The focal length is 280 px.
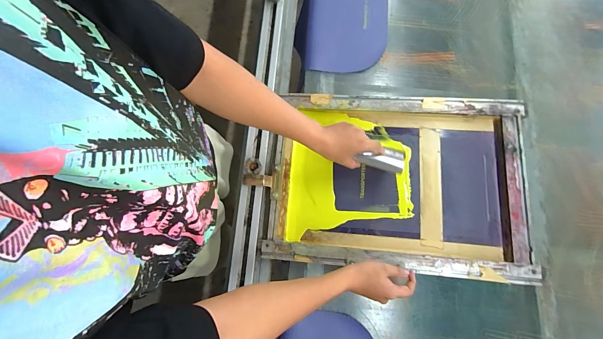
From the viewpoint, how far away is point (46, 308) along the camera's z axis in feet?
0.632

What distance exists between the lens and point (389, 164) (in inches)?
22.13

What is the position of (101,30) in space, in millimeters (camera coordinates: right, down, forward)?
(-158, -110, 218)

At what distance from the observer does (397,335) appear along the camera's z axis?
24.56 inches

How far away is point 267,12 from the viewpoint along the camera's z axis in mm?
782

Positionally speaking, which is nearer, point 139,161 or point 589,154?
point 139,161

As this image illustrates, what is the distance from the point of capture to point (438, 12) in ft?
2.642

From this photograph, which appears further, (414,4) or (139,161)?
(414,4)

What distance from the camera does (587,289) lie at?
0.665 m

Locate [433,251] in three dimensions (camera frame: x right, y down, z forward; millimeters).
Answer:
(289, 178, 602)

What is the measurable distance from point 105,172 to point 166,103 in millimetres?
145

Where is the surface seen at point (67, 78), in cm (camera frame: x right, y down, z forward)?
(-16.5, -6.4, 19.4)

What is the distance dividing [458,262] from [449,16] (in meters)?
0.685

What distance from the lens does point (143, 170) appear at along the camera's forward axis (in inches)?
10.31

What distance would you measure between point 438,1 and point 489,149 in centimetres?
48.5

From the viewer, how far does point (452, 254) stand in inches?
23.53

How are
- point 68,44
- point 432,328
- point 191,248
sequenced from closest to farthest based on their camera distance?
point 68,44 → point 191,248 → point 432,328

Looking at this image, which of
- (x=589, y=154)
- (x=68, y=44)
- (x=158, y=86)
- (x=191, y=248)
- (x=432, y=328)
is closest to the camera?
(x=68, y=44)

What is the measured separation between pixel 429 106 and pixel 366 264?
400 millimetres

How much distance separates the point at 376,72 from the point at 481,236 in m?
0.478

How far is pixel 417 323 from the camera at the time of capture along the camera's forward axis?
0.631m

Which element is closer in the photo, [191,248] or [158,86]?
[158,86]

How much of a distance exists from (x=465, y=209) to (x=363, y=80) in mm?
410
